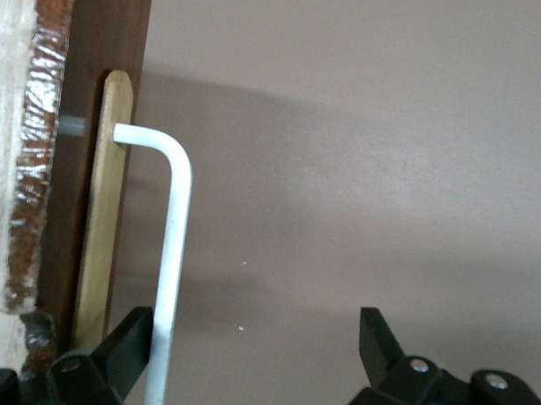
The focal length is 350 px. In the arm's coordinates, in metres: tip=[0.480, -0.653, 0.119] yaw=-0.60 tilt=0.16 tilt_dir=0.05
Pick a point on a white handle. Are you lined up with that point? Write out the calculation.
White handle: at (128, 134)
Where the gripper would land: (248, 270)
Gap right in the image ≈ -0.050 m
Gap up in the image ≈ 0.086 m
Image right, in the arm's axes = (cos(yaw), sin(yaw)) = (cos(-0.60), sin(-0.60)) = (0.825, -0.565)
Image up, in the arm's axes = (-sin(yaw), cos(yaw)) = (0.565, 0.825)
Move = gap right · image right + gap up · image up = -0.050 · (0.825, -0.565) + 0.086 · (0.565, 0.825) = (0.007, 0.099) m
Target = tip + move = (0.480, -0.653) + (0.007, 0.099) = (0.487, -0.554) m
Distance to move = √(0.007² + 0.099²) = 0.099 m
Lined up (within 0.02 m)? 0.099 ≥ 0.02, so no
